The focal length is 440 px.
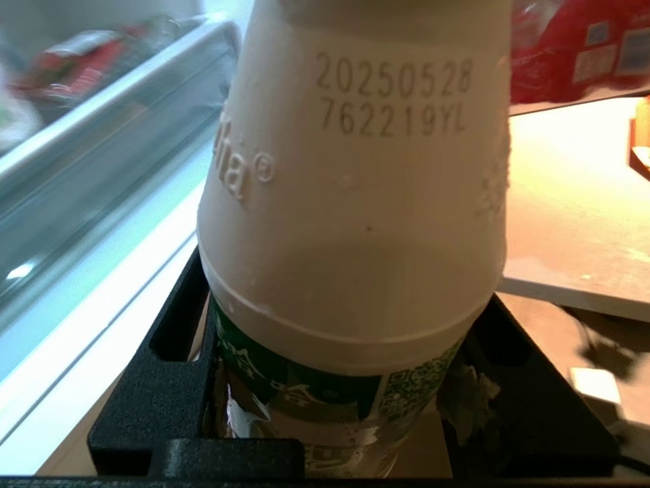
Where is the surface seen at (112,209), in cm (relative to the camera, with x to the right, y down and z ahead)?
(-22.3, -3.7, 44.6)

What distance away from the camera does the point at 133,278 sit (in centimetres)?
36.3

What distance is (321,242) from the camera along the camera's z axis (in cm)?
6.3

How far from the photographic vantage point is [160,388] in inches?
2.98

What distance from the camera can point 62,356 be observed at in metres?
0.31

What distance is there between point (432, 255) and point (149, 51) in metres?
0.44

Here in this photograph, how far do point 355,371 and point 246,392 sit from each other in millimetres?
29

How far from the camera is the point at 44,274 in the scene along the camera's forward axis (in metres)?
0.39

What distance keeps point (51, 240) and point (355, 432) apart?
39.8 centimetres

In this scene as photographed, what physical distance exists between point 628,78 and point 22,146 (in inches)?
18.89

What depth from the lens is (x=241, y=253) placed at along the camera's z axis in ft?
0.23

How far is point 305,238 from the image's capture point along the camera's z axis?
6.4cm

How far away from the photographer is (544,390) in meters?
0.08

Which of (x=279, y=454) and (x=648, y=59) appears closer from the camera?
(x=279, y=454)

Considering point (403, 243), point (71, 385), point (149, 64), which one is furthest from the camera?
point (149, 64)

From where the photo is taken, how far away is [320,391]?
79 mm

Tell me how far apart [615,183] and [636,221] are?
0.351 ft

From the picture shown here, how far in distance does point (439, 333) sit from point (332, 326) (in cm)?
1.8

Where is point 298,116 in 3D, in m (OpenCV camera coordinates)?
(-0.003, -0.017, 0.058)

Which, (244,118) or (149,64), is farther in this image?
(149,64)

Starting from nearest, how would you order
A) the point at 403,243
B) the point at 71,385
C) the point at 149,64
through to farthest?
the point at 403,243 < the point at 71,385 < the point at 149,64

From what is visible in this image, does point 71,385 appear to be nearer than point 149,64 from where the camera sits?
Yes

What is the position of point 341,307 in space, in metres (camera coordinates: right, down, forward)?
(0.002, 0.010, 0.067)
